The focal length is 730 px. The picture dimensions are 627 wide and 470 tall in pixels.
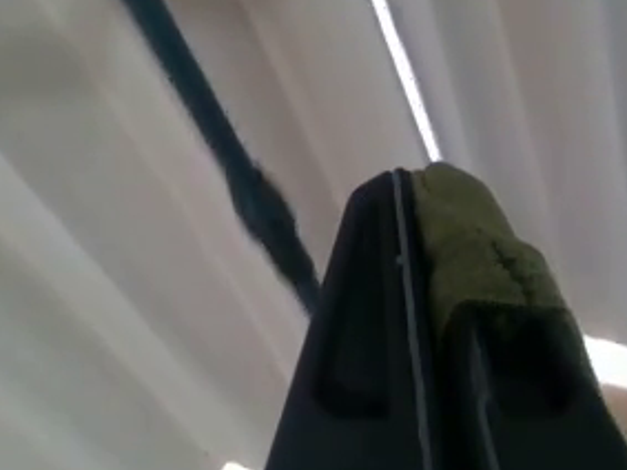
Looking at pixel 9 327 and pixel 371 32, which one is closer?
pixel 371 32

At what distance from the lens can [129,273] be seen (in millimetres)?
893

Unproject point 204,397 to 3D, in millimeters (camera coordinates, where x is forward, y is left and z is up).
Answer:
(1082, 162, -241)

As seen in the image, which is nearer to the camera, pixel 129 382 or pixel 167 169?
pixel 167 169

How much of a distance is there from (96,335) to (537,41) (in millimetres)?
657

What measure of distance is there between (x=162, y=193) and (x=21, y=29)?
229mm

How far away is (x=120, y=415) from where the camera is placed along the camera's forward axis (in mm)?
1070

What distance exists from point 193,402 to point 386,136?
51.8 centimetres

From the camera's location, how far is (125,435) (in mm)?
1101

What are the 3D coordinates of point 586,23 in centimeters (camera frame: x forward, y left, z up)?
(77.0, -29.9, 23.4)

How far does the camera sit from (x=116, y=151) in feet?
2.539

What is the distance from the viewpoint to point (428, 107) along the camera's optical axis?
0.806 m

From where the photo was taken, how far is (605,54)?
80.1 centimetres

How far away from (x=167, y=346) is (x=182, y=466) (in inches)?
11.55

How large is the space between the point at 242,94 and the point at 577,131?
42.1cm

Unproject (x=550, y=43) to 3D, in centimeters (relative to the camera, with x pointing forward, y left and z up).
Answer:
(78.2, -26.3, 21.4)

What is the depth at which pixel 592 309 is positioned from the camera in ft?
3.653

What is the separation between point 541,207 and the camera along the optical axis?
95.1 cm

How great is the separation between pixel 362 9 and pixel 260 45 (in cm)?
10.7

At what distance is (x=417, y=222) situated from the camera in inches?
5.72

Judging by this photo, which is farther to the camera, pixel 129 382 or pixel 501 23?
pixel 129 382
